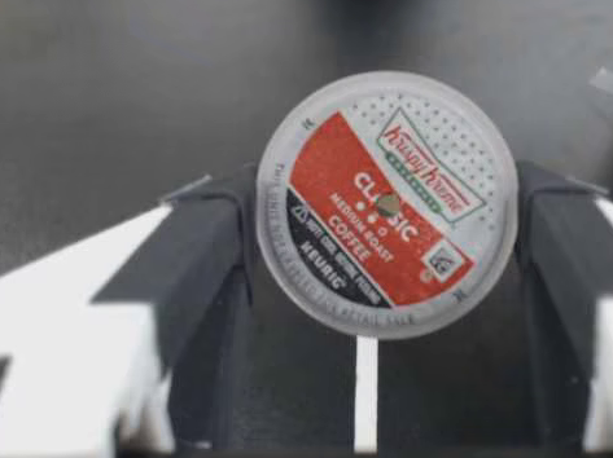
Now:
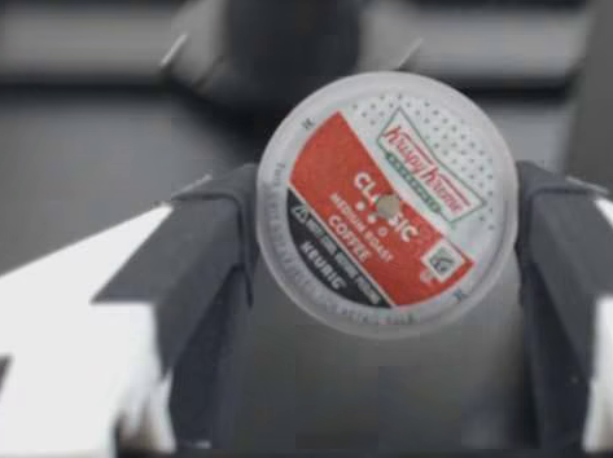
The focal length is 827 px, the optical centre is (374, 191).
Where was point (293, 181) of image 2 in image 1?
moved
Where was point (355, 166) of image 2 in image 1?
moved
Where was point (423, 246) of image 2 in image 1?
moved
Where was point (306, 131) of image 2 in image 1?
moved
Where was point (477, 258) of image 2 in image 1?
moved
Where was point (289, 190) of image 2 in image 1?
moved
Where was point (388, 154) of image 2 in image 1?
moved
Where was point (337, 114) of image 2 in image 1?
moved
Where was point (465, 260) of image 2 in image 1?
moved
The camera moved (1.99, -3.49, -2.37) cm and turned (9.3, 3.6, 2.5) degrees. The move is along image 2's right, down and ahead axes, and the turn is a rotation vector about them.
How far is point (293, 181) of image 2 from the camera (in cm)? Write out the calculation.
Match in image 1: it moved, so can't triangulate
Depth ≈ 12.3 cm
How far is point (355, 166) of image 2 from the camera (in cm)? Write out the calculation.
Match in image 1: it moved, so can't triangulate
Depth ≈ 12.1 cm
